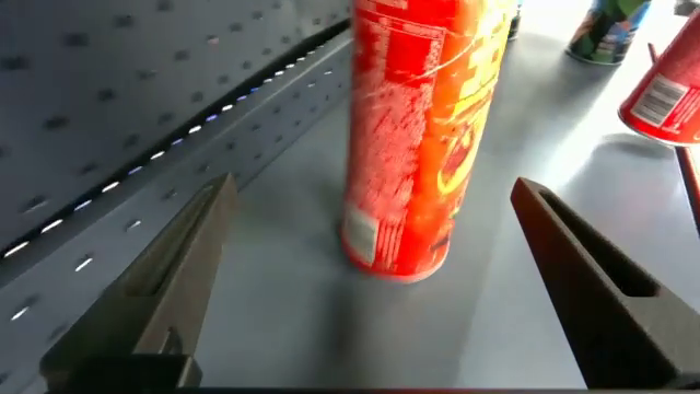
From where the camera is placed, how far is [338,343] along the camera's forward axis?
0.184 m

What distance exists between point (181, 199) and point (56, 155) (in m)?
0.066

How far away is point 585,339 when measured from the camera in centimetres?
9.1

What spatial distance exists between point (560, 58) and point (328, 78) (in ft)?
1.072

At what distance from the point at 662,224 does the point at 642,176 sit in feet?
0.175

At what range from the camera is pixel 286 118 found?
272 mm

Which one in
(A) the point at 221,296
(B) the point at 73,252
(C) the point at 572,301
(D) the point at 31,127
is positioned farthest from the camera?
(A) the point at 221,296

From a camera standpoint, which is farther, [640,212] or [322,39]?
[322,39]

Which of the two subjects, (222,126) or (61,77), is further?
(222,126)

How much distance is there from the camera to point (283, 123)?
10.64 inches

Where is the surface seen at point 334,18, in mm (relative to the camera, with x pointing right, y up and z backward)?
(-14, 163, -314)

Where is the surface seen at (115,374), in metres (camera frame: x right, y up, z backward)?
(-0.040, -0.029, -0.062)

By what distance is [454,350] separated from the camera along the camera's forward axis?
18.0 centimetres

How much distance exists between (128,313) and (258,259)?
149mm

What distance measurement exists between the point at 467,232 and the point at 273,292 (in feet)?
0.422

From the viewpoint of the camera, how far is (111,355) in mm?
65

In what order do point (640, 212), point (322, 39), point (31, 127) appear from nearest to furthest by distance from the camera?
point (31, 127) < point (640, 212) < point (322, 39)

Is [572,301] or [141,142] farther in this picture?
[141,142]

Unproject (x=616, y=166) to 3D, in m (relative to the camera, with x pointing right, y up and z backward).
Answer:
(0.212, 0.030, -0.286)

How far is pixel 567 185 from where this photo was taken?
0.271m

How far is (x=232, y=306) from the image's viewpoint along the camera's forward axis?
19.9cm

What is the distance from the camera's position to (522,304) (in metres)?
0.198

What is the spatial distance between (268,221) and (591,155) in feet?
0.874
